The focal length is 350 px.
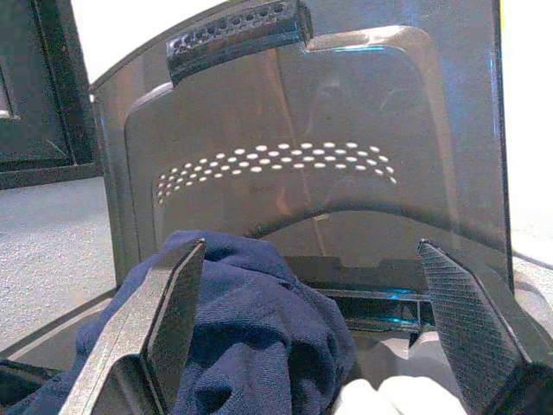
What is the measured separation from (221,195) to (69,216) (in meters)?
0.35

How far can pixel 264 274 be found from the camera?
25.9 centimetres

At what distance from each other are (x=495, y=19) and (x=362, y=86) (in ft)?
0.33

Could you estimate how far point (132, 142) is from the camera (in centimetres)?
43.2

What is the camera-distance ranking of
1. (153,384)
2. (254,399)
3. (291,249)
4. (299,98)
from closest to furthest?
(153,384) → (254,399) → (299,98) → (291,249)

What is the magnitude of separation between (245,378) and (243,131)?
0.833ft

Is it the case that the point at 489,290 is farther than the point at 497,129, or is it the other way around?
the point at 497,129

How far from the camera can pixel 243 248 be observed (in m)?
0.28

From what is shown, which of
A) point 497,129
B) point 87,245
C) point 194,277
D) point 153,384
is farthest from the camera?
point 87,245

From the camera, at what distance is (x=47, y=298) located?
558 mm

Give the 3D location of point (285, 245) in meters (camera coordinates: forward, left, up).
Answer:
(0.377, -0.010, -0.046)

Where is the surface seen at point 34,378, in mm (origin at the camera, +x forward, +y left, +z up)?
(310, 215, -156)

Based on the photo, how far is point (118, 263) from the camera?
473 millimetres

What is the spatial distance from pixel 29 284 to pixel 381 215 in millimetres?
537

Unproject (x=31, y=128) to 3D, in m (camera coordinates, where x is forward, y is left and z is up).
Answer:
(0.554, 0.391, 0.120)

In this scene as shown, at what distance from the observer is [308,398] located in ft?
0.64

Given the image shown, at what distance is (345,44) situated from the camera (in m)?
0.29

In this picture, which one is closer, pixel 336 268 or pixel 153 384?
pixel 153 384

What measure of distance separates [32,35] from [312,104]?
1.730 ft

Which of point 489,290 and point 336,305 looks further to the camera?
point 336,305

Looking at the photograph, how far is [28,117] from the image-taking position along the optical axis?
553mm

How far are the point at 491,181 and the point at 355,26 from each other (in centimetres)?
16.4

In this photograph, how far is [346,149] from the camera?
31.9 centimetres
